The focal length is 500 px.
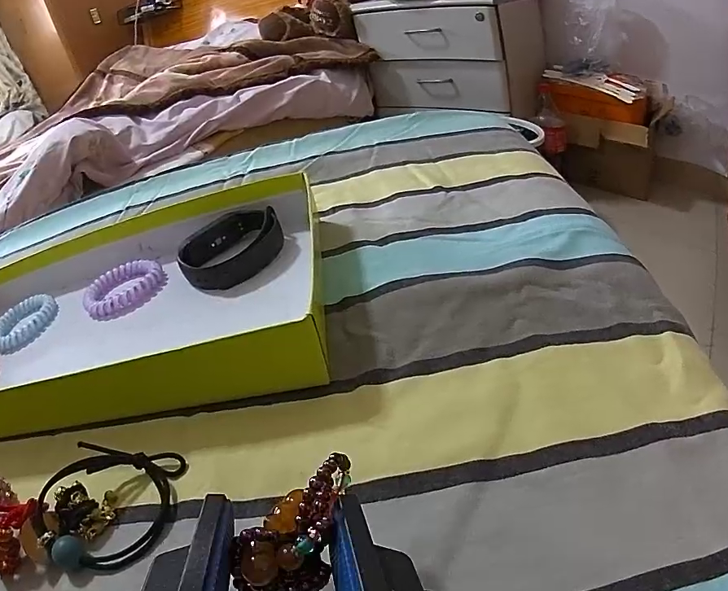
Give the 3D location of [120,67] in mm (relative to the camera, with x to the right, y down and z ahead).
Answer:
(-995, -1052, 1852)

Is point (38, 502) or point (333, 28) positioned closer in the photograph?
point (38, 502)

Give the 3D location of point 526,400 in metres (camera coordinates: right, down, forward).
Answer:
(0.060, 0.036, 0.174)

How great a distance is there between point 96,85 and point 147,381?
228.3 centimetres

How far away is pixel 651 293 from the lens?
21.0 centimetres

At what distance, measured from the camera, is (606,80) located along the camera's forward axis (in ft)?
4.035

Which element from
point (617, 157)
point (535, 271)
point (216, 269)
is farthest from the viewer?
point (617, 157)

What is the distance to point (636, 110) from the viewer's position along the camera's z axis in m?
1.165

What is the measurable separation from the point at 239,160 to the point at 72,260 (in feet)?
0.600

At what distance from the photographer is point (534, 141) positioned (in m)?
1.036

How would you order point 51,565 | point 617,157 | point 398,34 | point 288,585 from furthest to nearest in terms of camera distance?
point 617,157, point 398,34, point 51,565, point 288,585

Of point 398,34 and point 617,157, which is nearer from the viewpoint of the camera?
point 398,34

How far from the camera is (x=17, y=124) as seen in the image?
212.8 cm

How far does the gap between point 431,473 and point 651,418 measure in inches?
3.34

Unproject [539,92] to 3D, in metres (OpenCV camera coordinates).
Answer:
(0.512, -0.588, 1.291)

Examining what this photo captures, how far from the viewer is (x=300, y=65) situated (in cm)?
117.7

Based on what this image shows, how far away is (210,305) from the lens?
254 millimetres

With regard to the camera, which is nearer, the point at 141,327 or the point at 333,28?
the point at 141,327

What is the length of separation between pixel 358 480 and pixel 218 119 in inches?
39.50

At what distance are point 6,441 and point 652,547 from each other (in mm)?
282

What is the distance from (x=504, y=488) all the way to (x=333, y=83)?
1.197 metres

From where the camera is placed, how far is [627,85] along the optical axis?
1.209 metres

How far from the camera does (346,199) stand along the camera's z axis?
1.093 ft
